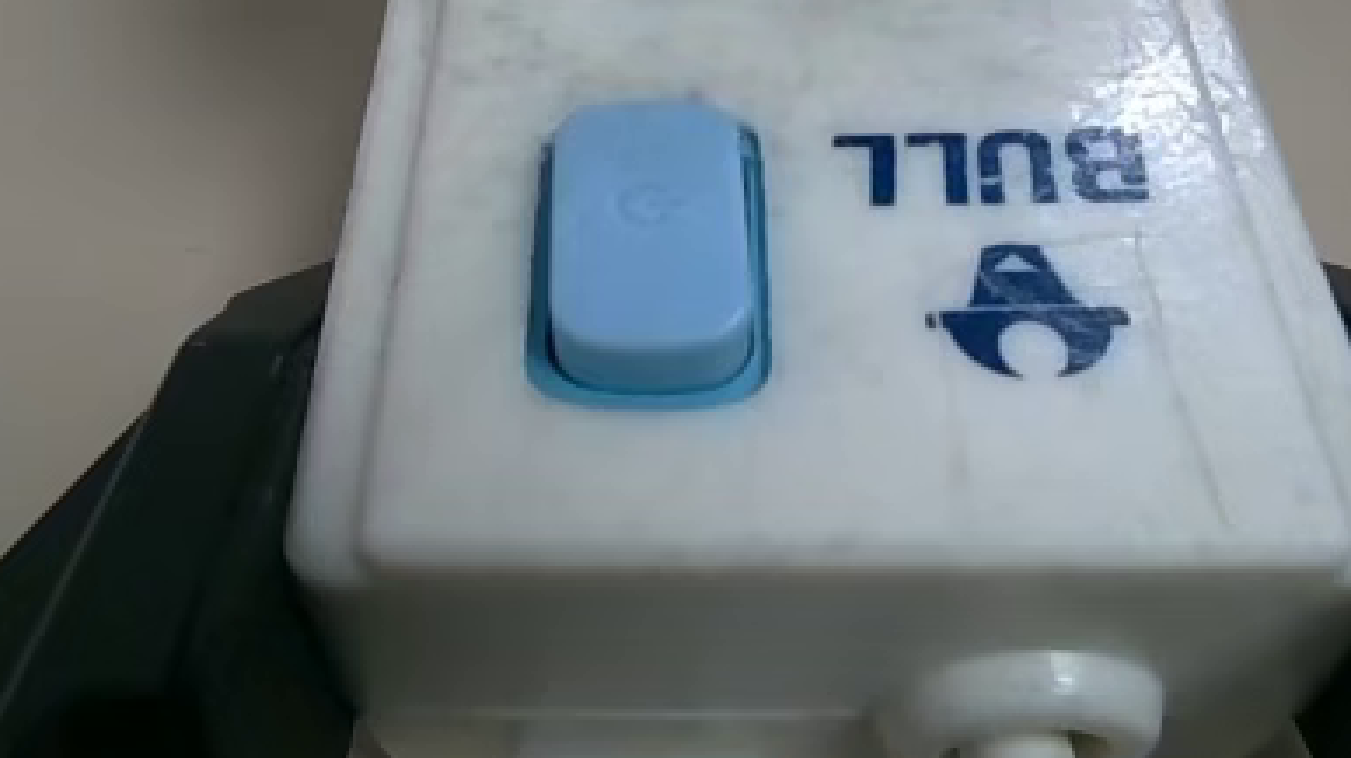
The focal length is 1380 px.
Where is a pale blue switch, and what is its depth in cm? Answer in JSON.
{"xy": [647, 267], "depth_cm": 7.4}
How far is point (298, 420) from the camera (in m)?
0.077
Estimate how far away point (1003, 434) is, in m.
0.071
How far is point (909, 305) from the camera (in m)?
0.076
